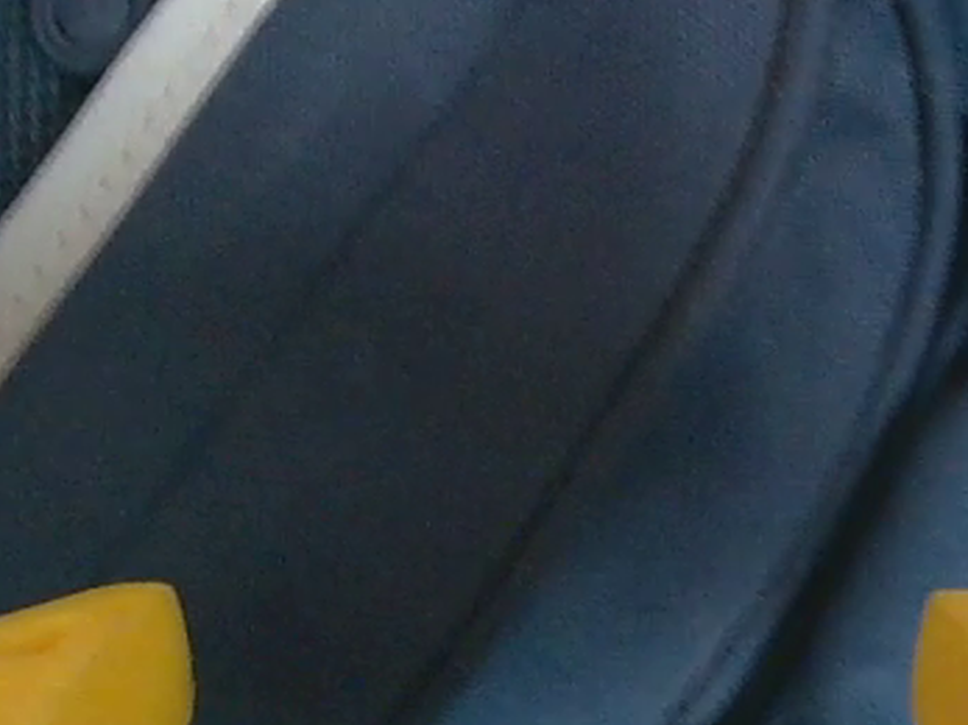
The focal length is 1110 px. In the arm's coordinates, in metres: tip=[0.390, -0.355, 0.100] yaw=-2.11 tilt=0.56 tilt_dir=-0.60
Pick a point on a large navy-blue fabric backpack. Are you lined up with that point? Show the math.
Large navy-blue fabric backpack: pixel (386, 107)
Where the gripper would land: (544, 576)
Error right in the image ≈ -0.017 m
Error up in the image ≈ 0.049 m
Image right, in the arm's axes = (cos(yaw), sin(yaw)) = (cos(-2.11), sin(-2.11)) = (-0.513, -0.858)
Image up, in the arm's axes = (-sin(yaw), cos(yaw)) = (0.858, -0.513)
Move = error right * image right + error up * image up = -0.017 * (-0.513, -0.858) + 0.049 * (0.858, -0.513) = (0.051, -0.011) m
Target = tip + move = (0.390, -0.355) + (0.051, -0.011) = (0.441, -0.366) m
Distance to move = sqrt(0.051^2 + (-0.011)^2) = 0.052 m
Lined up (within 0.02 m)? 0.052 >= 0.02, so no
